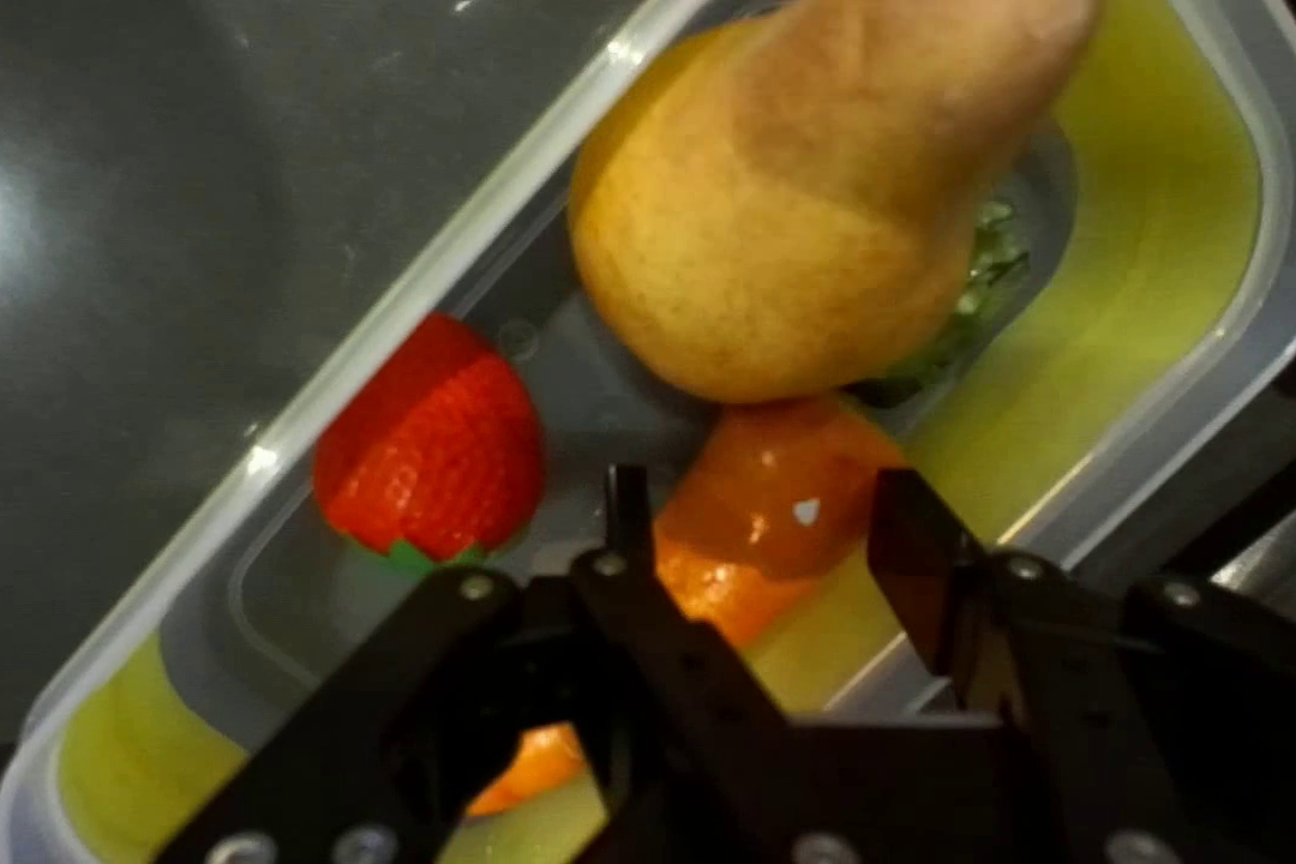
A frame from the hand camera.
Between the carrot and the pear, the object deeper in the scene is the carrot.
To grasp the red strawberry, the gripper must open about 4.0 centimeters.
